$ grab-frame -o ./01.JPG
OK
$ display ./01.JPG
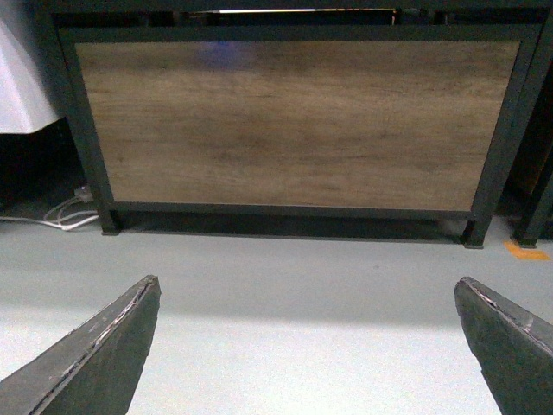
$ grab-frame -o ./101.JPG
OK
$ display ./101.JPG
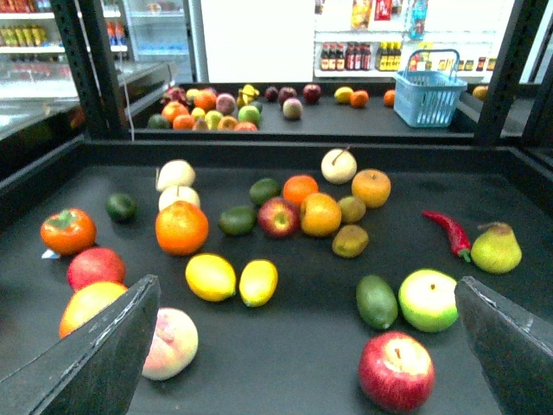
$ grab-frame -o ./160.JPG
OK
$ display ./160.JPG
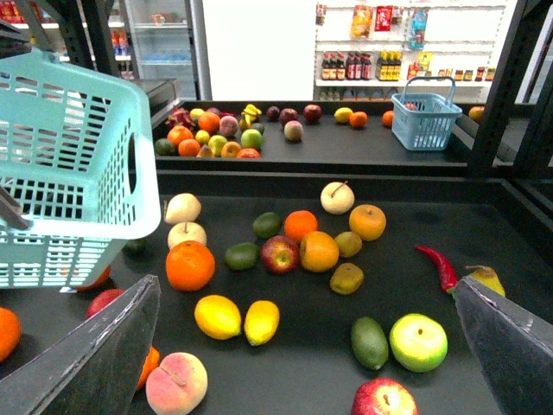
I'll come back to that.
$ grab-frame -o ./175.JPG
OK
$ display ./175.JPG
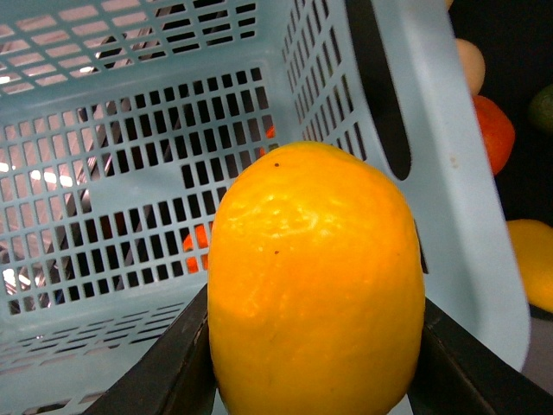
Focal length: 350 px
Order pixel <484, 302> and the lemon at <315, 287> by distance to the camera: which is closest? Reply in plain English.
Of pixel <484, 302> and the lemon at <315, 287>, the one in front from the camera's view is the lemon at <315, 287>.
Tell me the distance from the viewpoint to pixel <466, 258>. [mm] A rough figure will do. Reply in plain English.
The distance between the lens and pixel <466, 258> is 127 mm.
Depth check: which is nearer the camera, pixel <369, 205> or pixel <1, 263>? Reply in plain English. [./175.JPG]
Weighing pixel <369, 205> against pixel <1, 263> for camera distance, the nearer is pixel <369, 205>.
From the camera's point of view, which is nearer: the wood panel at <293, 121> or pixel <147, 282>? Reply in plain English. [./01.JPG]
Of the two, the wood panel at <293, 121> and pixel <147, 282>, the one nearest the camera is pixel <147, 282>.
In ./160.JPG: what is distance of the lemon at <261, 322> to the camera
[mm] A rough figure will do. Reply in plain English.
The range from the camera to the lemon at <261, 322> is 577 mm.
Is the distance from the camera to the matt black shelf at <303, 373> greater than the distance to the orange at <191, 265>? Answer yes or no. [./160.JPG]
no
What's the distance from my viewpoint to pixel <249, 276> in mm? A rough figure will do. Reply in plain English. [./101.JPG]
The z-distance from the camera to pixel <249, 276> is 538 mm.
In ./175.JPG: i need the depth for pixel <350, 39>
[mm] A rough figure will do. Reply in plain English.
From where the picture was taken, pixel <350, 39> is about 180 mm away.
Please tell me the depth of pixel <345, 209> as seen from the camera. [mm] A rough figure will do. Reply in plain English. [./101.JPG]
From where the picture was taken, pixel <345, 209> is about 716 mm away.
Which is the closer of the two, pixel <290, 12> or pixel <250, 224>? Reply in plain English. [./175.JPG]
From the camera's viewpoint, the closer of pixel <290, 12> and pixel <250, 224> is pixel <250, 224>.
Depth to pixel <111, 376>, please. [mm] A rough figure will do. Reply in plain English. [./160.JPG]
Relative to the camera, pixel <111, 376> sits at a depth of 77 mm.
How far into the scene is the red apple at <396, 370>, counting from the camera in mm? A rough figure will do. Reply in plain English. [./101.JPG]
The depth at the red apple at <396, 370> is 364 mm.
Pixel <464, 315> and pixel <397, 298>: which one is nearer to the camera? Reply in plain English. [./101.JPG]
Of pixel <464, 315> and pixel <397, 298>, the one in front from the camera's view is pixel <464, 315>.
